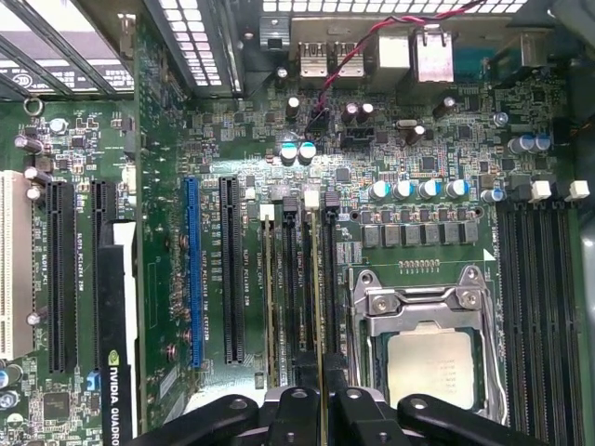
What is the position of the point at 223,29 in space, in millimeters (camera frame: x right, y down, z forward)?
(-27, -71, 131)

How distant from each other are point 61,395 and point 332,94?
0.656ft

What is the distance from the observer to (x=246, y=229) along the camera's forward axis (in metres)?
0.18

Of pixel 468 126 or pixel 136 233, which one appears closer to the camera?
pixel 136 233

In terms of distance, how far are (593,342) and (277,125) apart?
20.3 cm

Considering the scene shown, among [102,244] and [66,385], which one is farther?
[66,385]

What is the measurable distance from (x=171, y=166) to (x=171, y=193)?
0.01 metres

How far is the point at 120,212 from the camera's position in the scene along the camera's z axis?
18.2 centimetres

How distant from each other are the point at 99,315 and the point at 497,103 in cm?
21.3

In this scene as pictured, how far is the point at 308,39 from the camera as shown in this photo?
6.69 inches

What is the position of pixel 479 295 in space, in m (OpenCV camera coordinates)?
(0.093, 0.034, 0.187)

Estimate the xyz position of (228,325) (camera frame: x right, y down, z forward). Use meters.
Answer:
(-0.034, 0.048, 0.178)

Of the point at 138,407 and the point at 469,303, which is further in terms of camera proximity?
the point at 469,303

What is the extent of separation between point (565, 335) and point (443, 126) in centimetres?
12.7

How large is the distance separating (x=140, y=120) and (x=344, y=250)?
11.3 cm

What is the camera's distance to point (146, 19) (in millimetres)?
121

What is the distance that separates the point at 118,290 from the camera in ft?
0.37

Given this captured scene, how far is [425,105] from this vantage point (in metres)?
0.20

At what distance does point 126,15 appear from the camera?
0.387 ft

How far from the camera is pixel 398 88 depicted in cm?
18.6

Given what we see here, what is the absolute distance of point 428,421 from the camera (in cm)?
10.2
